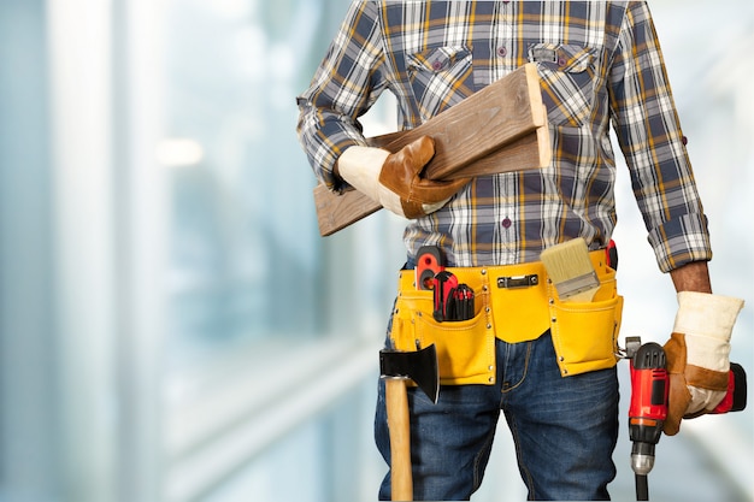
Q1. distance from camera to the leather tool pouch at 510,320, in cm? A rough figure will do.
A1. 201

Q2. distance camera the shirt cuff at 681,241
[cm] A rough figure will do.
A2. 210

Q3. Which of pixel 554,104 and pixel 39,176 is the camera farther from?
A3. pixel 39,176

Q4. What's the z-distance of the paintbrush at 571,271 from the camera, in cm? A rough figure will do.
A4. 196

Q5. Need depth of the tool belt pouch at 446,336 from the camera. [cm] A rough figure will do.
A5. 200

